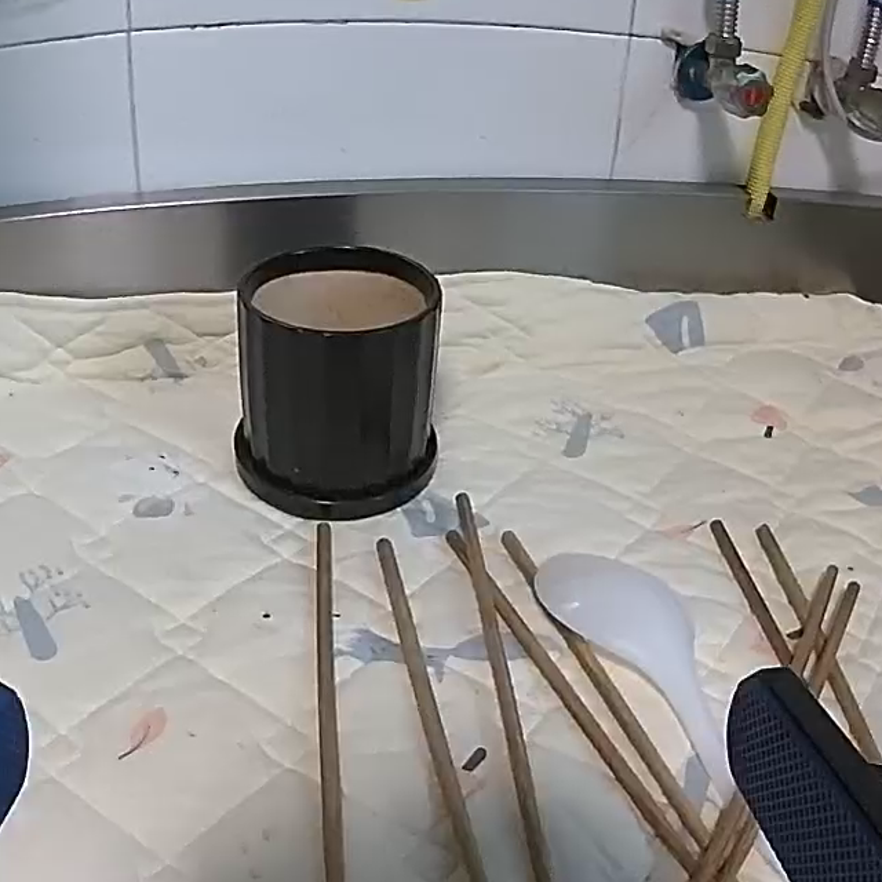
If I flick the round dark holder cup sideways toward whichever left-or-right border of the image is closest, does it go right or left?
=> Left.
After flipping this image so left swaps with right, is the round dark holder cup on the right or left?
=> Right.
